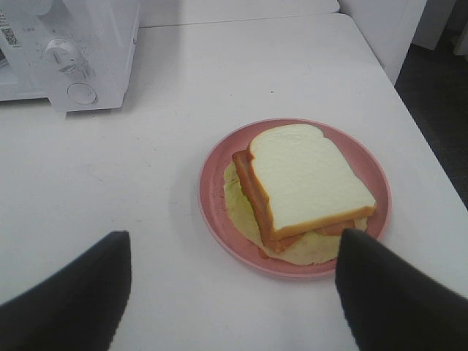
Prompt: If a spotlight sweeping sideways lit the round button seen at [82, 93] first and then the sandwich seen at [296, 191], which way was it moving, right or left?
Response: right

Prompt: If a pointer moved straight across the picture from right to left, would it pass the sandwich seen at [296, 191] before the round button seen at [82, 93]?
Response: yes

Prompt: For someone looking through this camera's viewfinder, is the pink plate seen at [366, 167] on their right or left?
Response: right

